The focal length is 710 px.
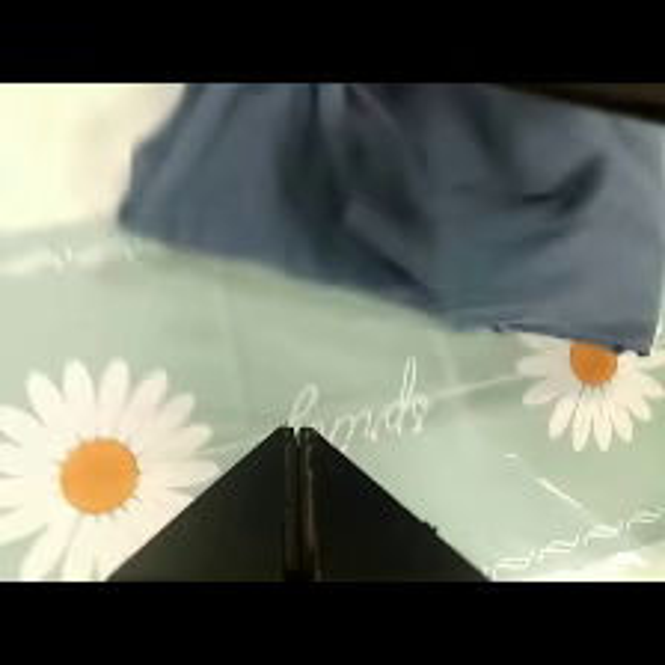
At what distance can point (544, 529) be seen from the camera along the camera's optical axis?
0.45 meters

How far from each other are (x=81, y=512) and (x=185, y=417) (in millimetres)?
70

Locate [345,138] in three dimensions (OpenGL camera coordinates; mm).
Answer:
(21, 119, -412)

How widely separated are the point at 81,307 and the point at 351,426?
0.528 ft

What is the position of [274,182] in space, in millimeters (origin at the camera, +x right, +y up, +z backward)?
(-20, 90, -398)

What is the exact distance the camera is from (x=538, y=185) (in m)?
0.46

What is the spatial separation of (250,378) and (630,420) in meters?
0.26

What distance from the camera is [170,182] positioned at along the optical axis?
1.241 ft

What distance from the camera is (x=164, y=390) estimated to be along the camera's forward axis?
0.37m

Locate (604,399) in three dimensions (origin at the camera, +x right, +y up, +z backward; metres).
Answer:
(0.194, -0.036, -0.470)

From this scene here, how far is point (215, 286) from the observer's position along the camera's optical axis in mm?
385

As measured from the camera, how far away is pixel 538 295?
45.3 cm

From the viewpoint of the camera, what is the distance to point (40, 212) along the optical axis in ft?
1.17

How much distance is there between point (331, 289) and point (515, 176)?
14.6 cm

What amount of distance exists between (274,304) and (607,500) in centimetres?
26.1

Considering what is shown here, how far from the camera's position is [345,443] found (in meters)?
0.41

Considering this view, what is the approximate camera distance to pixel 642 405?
1.577 ft

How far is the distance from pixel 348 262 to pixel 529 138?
151 mm
